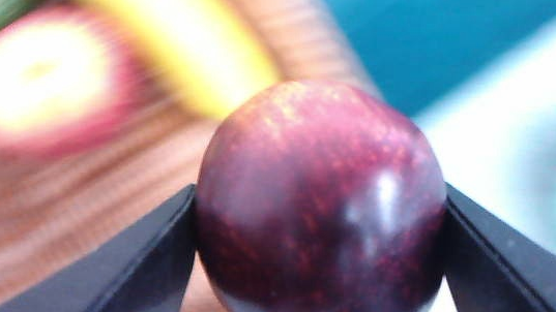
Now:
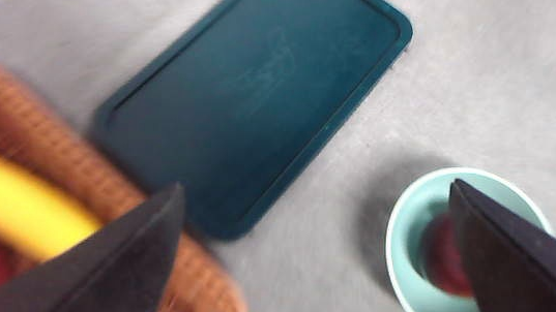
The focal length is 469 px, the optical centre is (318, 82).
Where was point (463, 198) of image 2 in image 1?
on the gripper
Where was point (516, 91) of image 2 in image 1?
out of view
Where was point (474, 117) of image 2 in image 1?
out of view
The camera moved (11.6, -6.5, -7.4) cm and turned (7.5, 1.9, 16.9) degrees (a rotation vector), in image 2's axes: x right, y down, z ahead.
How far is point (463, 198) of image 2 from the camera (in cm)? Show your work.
In image 1: it moves with the camera, so can't triangulate
Depth ≈ 11.1 cm
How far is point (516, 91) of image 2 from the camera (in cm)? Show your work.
In image 1: out of view, so can't triangulate
Depth ≈ 43.3 cm
